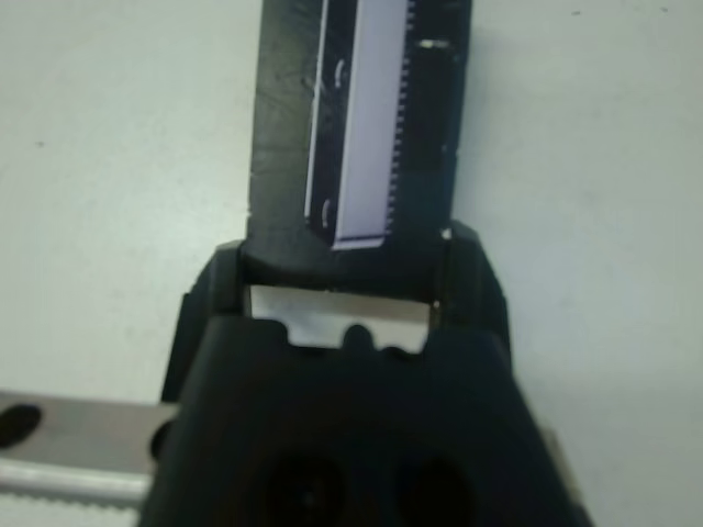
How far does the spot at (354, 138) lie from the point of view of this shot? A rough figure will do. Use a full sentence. Relative to the camera, the spot at (354, 138) sits at a depth of 9 centimetres.
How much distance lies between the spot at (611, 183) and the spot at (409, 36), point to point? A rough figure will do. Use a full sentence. The vector from the spot at (611, 183) to the spot at (409, 36) has a length of 8 centimetres.
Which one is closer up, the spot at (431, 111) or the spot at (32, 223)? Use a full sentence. Of the spot at (431, 111) and the spot at (32, 223), the one in front from the camera's view is the spot at (431, 111).
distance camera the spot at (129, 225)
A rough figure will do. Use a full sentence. Seen from the camera, the spot at (129, 225) lies at a depth of 12 centimetres.
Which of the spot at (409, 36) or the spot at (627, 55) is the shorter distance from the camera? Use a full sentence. Measured from the camera, the closer of the spot at (409, 36) and the spot at (627, 55) is the spot at (409, 36).
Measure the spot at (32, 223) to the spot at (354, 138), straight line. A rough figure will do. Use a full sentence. The segment joining the spot at (32, 223) and the spot at (354, 138) has a length of 13 centimetres.
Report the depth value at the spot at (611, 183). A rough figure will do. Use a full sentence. The z-distance from the camera to the spot at (611, 183) is 11 centimetres.
